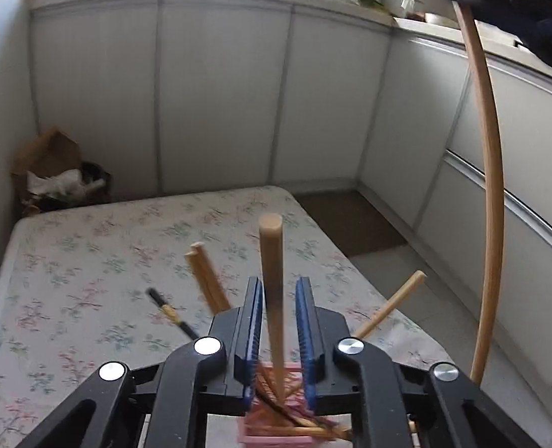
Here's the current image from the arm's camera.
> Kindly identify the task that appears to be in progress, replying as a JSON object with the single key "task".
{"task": "handling long wooden sticks or utensils at a pink container, either placing them in it or taking them out"}
> Is the spot at column 298, row 433 farther from the camera than the spot at column 499, row 214, or is it the other way around?
the spot at column 298, row 433
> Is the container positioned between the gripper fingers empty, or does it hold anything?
The container is not empty, as several long, thin items are standing in it.
> Straight-line distance, the spot at column 375, row 115 to the pink basket @ column 275, row 442, in m?
1.113 metres
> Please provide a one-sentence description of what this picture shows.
The picture shows a black two-fingered gripper above a pink container of long wooden and dark sticks or utensils, on a surface covered with a floral cloth, with pale grey panels behind it.
